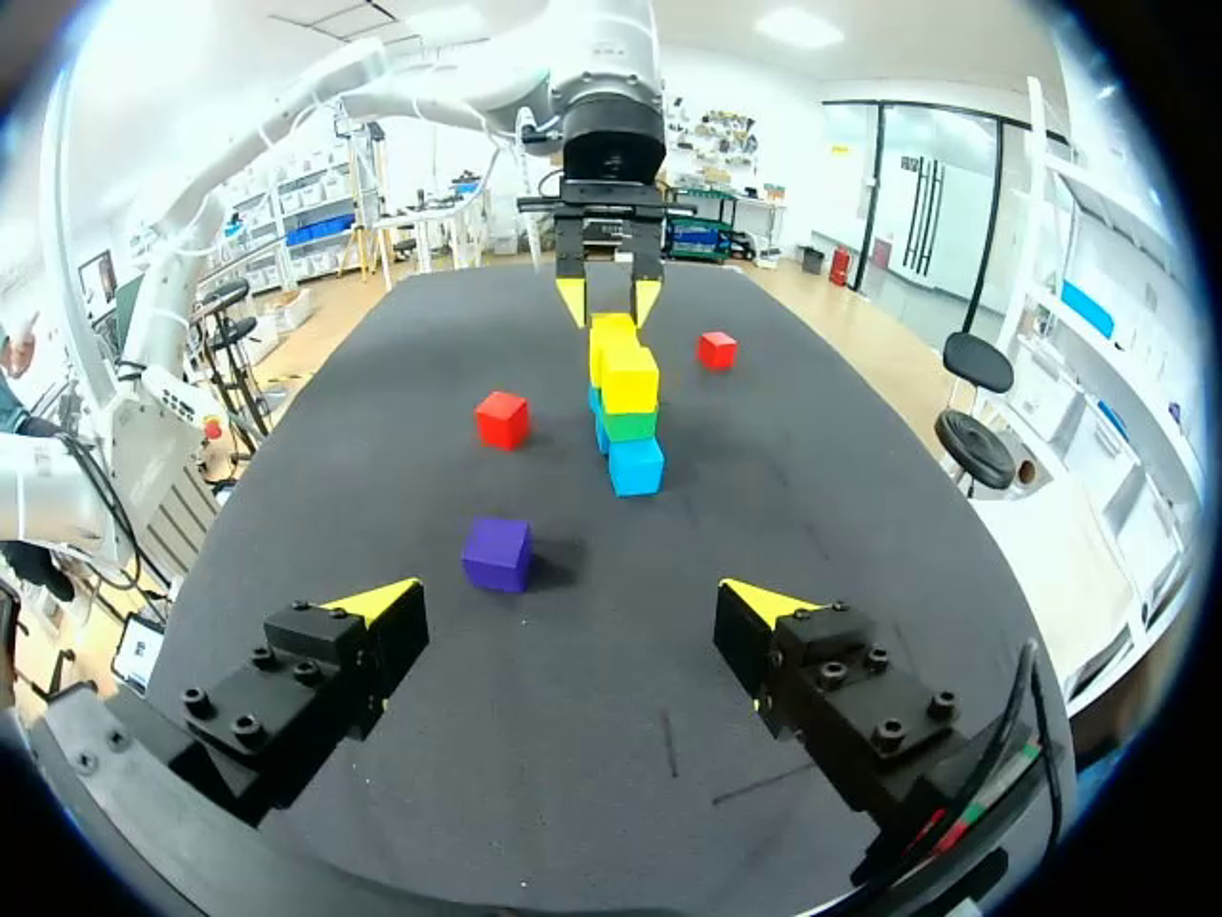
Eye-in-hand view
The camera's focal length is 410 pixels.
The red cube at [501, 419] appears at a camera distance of 29 cm.
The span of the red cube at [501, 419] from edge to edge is 4 cm.
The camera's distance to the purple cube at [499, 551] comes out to 20 cm.
